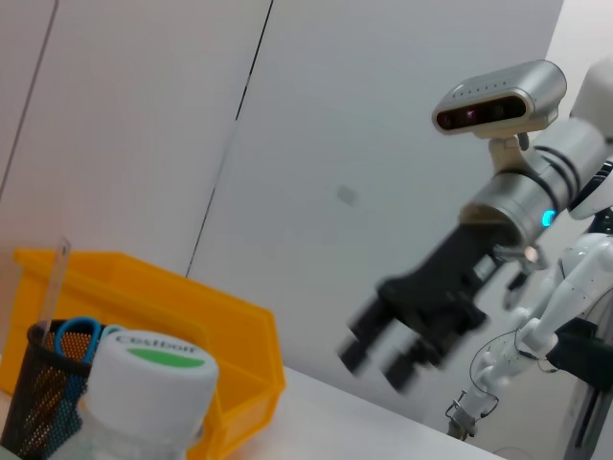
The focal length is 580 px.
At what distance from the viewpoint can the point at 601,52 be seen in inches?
88.04

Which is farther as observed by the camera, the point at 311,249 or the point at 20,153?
the point at 311,249

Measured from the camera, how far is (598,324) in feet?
6.294

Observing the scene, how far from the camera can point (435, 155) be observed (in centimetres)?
82.5

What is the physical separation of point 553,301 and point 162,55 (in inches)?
59.69

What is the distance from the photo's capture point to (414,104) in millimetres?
834

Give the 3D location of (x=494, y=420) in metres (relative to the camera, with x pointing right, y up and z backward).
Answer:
(0.738, -0.713, -2.236)

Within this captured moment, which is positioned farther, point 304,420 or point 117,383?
point 304,420

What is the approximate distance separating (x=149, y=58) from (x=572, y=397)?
186.6cm

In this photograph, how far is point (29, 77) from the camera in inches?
20.15

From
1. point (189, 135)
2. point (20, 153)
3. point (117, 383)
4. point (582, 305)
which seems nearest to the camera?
point (117, 383)

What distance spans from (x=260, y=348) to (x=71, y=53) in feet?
1.069

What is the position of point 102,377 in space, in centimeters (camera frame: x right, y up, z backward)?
(-4.8, -3.5, -14.3)

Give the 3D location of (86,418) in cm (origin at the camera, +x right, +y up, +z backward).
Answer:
(-5.3, -4.6, -14.6)

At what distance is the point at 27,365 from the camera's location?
0.350m

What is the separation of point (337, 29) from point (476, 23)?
195 mm

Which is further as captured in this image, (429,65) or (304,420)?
(429,65)

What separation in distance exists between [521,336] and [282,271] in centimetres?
118.1

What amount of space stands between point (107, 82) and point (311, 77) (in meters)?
0.348

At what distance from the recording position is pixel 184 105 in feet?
2.470

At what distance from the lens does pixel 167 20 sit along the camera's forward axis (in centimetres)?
66.7

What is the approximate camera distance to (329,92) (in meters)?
0.862

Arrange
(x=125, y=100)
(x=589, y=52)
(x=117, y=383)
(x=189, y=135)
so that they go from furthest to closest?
(x=589, y=52)
(x=189, y=135)
(x=125, y=100)
(x=117, y=383)
